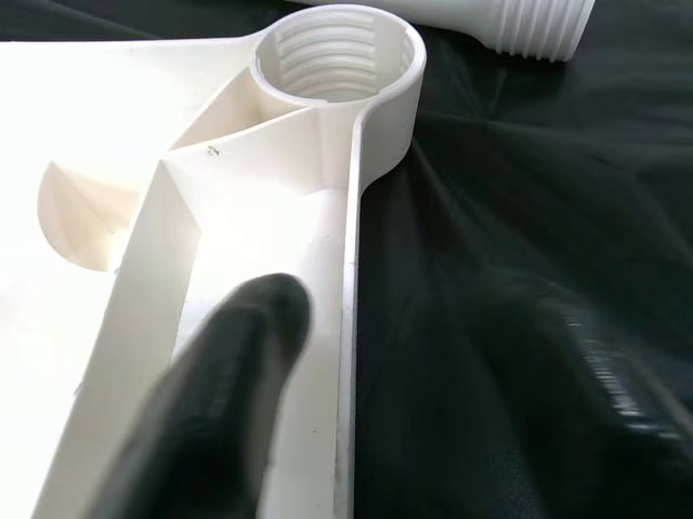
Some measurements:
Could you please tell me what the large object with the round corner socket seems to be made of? It seems to be made of moulded plastic.
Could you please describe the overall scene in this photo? A white moulded part with raised walls, recesses and a round, ridged socket at one corner rests on a dark, wrinkled covering. Part of another white piece with a ridged end is visible at the top of the photo. Two blurry dark shapes, likely the gripper's fingers, reach in from the bottom.
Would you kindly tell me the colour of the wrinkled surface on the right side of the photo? The wrinkled surface is black.
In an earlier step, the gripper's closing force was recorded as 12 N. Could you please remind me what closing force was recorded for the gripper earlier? The recorded closing force was 12 N.
What's the distance from my viewpoint to the point at (662, 247)? Use inches. Return JSON. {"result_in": 5.6}
